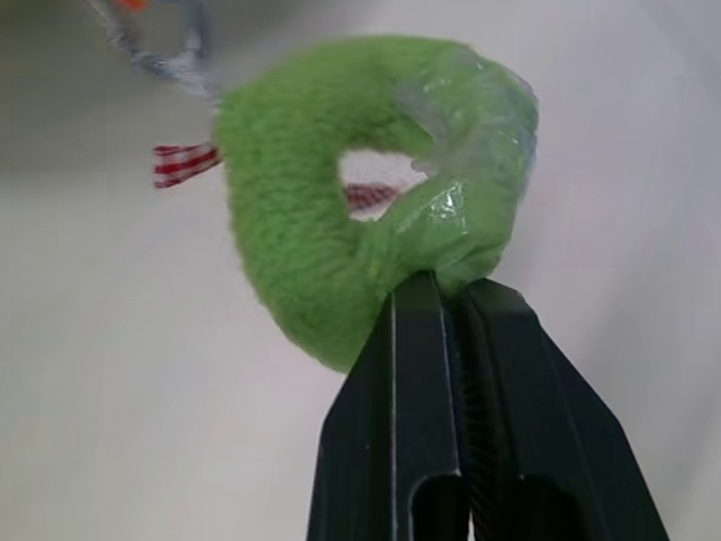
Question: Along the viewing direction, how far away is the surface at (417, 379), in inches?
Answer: 2.7

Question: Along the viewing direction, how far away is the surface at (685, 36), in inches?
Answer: 11.5

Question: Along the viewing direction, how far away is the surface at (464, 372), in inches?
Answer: 2.9

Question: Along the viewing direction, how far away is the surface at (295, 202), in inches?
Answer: 4.0

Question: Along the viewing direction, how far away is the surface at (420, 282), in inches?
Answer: 3.4

